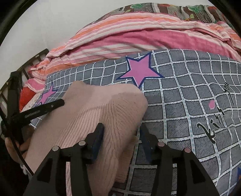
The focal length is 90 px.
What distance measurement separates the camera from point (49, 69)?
0.457 metres

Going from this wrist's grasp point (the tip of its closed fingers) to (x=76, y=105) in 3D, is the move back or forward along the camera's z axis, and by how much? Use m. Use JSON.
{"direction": "forward", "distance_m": 0.050}

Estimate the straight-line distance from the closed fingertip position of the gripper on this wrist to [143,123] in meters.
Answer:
0.044

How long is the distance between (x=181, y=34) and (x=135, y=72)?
0.650 feet

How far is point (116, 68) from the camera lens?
287mm

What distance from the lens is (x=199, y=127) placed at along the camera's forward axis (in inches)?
4.32

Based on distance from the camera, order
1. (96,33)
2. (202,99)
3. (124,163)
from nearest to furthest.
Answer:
(124,163) → (202,99) → (96,33)

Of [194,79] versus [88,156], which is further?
[194,79]

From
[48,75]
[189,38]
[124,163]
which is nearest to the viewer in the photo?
[124,163]

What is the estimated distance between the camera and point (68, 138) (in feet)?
0.373

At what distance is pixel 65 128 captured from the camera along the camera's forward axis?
0.429ft

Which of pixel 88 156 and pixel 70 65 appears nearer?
pixel 88 156

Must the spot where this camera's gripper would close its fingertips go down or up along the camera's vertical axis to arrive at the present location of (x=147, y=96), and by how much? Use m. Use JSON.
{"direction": "up", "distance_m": 0.051}

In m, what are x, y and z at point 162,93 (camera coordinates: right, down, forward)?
(0.088, -0.020, 0.189)

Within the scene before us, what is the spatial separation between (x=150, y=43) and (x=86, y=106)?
0.809ft

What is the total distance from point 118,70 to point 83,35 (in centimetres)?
23.5

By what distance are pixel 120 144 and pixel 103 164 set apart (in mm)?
31

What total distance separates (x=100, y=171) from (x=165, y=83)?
0.215m

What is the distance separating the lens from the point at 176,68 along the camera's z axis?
20.2 cm

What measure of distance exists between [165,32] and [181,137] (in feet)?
0.895

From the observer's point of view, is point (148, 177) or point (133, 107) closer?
point (148, 177)

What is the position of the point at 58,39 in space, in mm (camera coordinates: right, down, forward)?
(-647, -642, 602)

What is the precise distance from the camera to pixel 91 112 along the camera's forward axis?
148 mm

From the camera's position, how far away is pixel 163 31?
19.5cm

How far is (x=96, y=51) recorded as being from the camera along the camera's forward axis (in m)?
0.303

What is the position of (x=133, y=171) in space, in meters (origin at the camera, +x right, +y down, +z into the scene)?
(0.015, 0.090, 0.097)

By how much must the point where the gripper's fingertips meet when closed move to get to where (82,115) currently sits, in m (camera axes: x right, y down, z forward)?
(-0.069, -0.015, 0.018)
